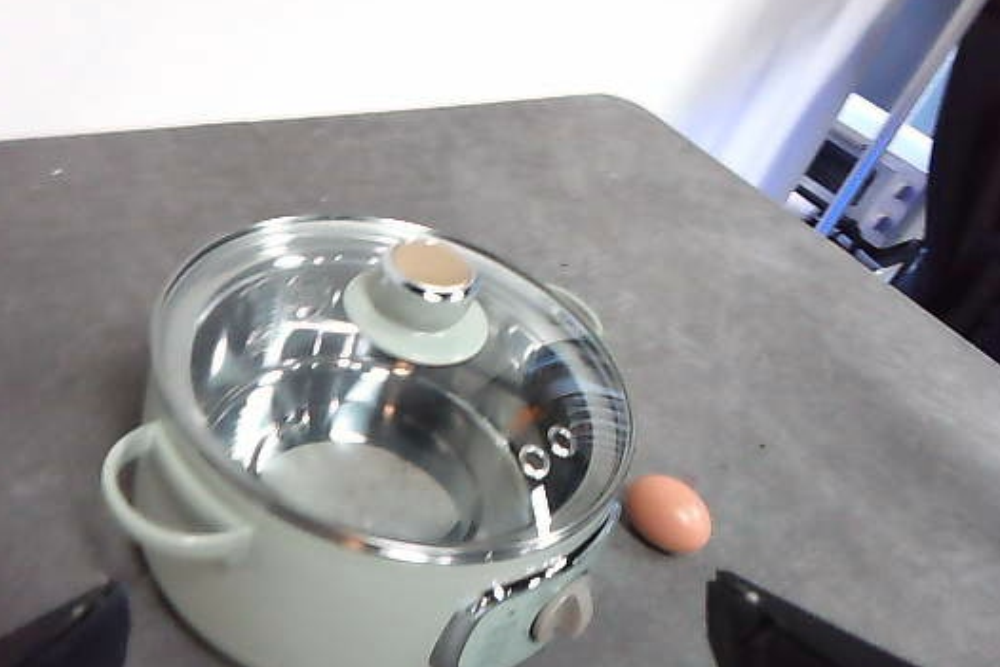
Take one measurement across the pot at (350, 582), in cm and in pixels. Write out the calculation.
Actual span ~ 21.7 cm
Edge pixels: (147, 387), (604, 539)
Span in pixels = sqrt((604 - 147)**2 + (539 - 387)**2) = 482 px
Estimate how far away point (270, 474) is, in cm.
49.7
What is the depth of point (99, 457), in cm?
51.1
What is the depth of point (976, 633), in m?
0.584
